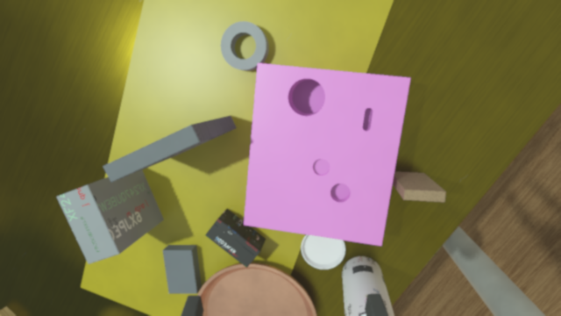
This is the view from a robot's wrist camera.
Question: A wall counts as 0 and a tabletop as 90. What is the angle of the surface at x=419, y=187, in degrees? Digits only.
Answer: 2

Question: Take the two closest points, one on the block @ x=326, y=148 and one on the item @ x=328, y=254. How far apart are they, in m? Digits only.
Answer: 0.008

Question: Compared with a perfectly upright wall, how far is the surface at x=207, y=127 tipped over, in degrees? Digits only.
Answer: 0

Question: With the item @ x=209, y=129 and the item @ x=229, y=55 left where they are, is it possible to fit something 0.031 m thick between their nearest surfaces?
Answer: Yes.

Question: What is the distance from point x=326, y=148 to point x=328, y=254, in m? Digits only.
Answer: 0.166

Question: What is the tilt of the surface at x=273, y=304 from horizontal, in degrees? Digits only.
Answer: 0

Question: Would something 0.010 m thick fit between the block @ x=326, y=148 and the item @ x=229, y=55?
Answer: No.

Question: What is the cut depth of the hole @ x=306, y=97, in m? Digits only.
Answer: 0.045

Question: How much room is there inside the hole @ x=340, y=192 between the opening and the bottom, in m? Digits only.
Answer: 0.013

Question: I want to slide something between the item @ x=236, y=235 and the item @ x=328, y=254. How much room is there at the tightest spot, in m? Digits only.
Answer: 0.051

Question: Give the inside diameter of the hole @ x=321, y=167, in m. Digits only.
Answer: 0.020

